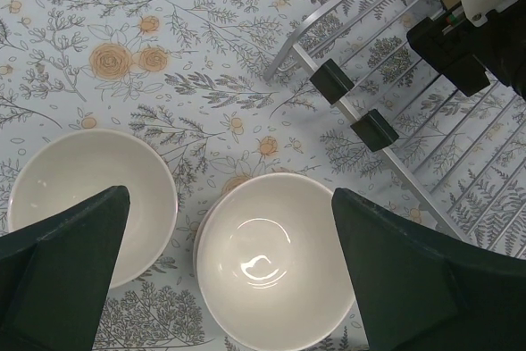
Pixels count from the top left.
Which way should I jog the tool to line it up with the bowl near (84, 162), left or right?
left
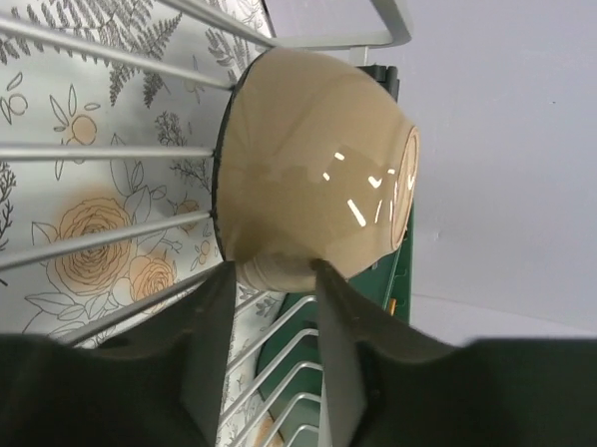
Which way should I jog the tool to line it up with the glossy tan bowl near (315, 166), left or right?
right
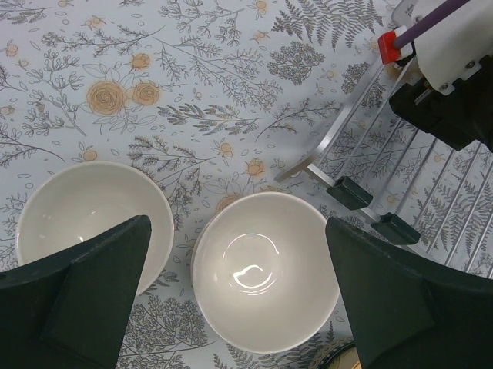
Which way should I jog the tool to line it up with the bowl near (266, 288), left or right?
right
